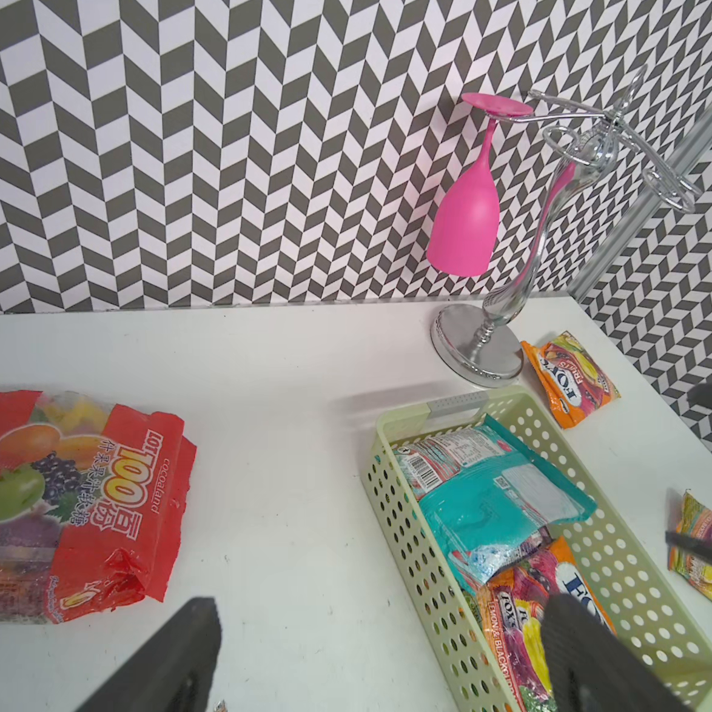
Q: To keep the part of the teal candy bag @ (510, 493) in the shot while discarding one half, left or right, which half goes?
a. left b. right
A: a.
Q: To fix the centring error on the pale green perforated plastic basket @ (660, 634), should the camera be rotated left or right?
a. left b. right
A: b.
